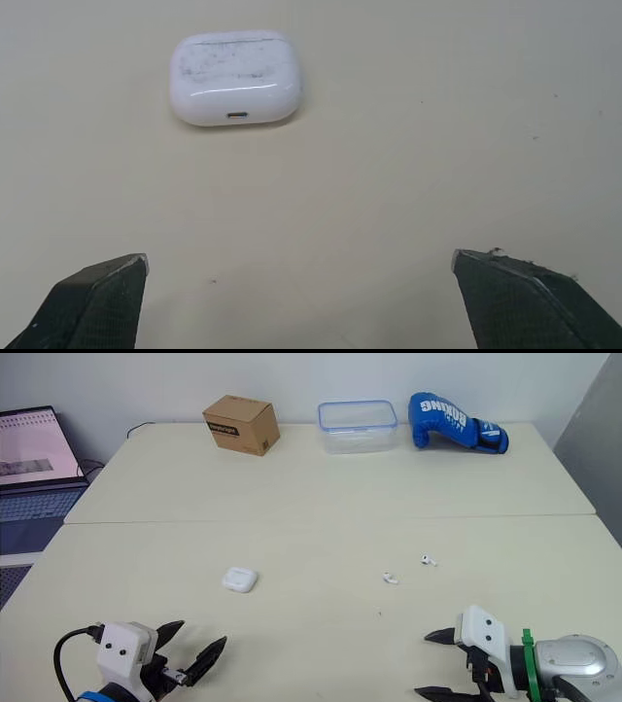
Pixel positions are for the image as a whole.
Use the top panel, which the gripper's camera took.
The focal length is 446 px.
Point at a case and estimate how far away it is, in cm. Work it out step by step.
Location: (237, 77)
Opposite edges: (170, 82), (299, 73)
Apparent span = √((299 − 170)² + (82 − 73)²) = 129 px
Physical span ≈ 4.8 cm
Distance from the camera = focal length × physical span / apparent span = 446 × 4.8 / 129 = 16.6 cm
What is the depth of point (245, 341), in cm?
12.1
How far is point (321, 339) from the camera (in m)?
0.12
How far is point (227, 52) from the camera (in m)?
0.17
